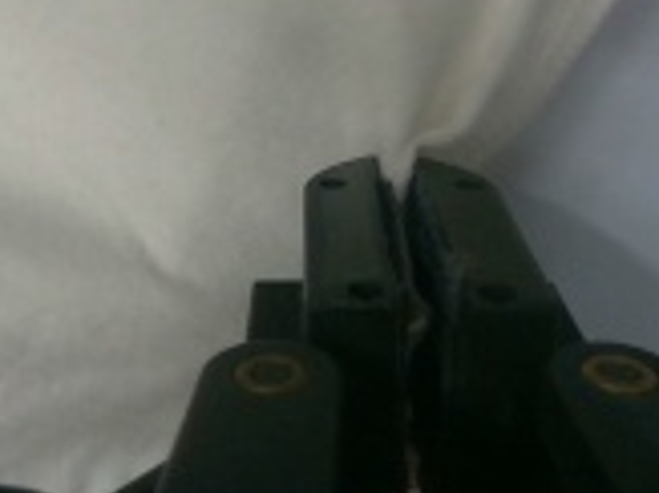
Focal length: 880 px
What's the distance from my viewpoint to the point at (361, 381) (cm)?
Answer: 7.9 centimetres
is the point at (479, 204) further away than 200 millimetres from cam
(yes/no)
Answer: no
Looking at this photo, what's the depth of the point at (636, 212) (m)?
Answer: 0.124 metres
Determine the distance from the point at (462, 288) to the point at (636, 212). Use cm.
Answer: 5.7 centimetres
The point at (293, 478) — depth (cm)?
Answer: 6.2 centimetres
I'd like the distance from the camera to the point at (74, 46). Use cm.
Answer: 12.1 centimetres
